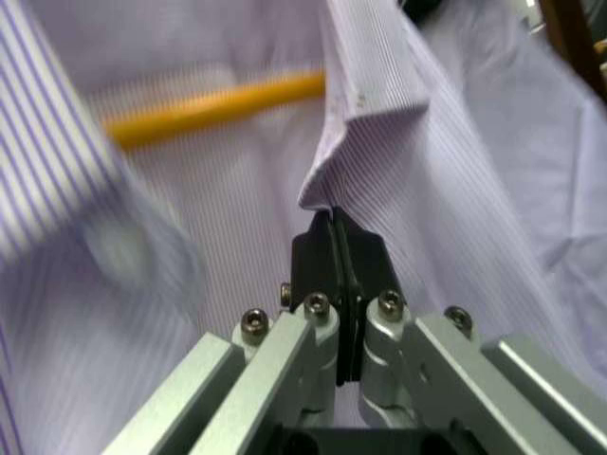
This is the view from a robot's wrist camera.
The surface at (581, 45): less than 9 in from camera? Nope
